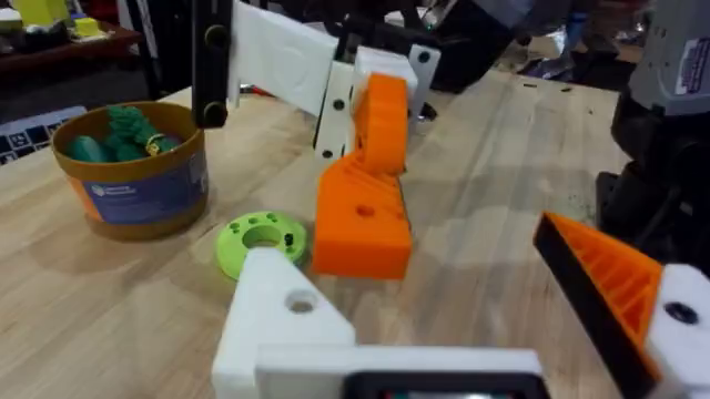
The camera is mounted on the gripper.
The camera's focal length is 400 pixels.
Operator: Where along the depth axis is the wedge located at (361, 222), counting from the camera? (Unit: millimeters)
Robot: Its depth is about 160 mm.
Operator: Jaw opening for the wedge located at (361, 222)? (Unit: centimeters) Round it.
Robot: About 4 cm, judging by the image.
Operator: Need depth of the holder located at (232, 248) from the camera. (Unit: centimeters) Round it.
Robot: It's about 38 cm away.
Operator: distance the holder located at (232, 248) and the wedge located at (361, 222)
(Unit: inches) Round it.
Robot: The distance is about 10 in.
